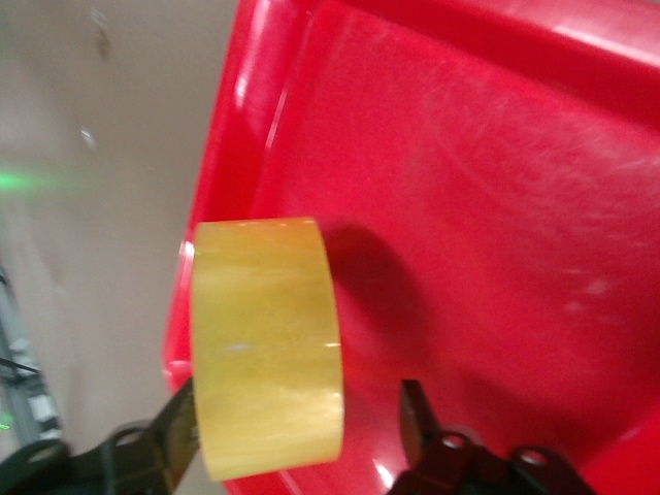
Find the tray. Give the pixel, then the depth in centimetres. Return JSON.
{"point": [495, 206], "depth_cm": 15.8}
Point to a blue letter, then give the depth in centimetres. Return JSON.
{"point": null, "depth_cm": null}
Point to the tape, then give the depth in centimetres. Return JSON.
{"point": [266, 345], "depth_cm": 12.2}
